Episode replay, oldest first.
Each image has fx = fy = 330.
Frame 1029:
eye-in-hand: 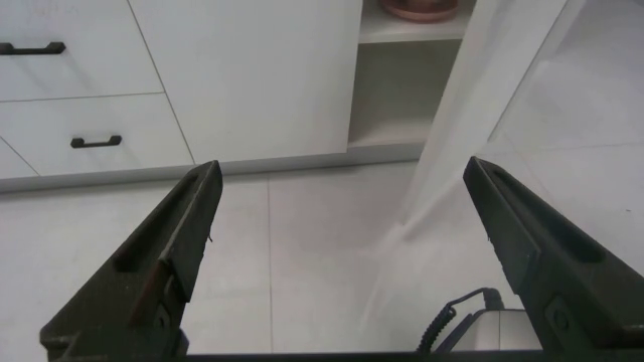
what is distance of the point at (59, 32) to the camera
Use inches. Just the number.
21.9
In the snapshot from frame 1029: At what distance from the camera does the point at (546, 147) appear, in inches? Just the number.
44.1
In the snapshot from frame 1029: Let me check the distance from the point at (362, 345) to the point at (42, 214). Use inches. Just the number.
34.6
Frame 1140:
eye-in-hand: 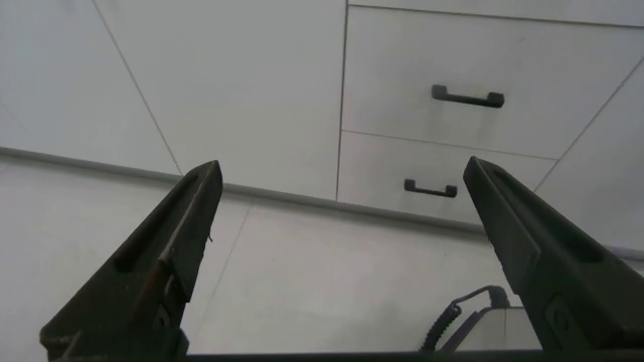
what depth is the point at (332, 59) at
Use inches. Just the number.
19.7
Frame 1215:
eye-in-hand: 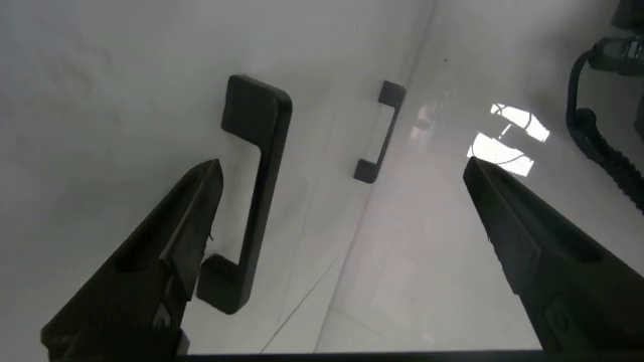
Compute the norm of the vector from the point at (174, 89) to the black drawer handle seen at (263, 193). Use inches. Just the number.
2.3
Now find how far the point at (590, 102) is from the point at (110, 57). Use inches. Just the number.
21.4
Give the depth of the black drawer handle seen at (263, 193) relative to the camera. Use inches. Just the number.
5.8
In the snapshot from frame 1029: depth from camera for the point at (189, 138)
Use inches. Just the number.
30.4
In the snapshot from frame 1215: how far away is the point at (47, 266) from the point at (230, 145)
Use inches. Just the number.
3.1
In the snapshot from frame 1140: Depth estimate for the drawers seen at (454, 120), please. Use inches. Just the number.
21.6
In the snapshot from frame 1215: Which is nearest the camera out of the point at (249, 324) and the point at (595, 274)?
point at (595, 274)
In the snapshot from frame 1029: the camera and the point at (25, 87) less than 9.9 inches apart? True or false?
false
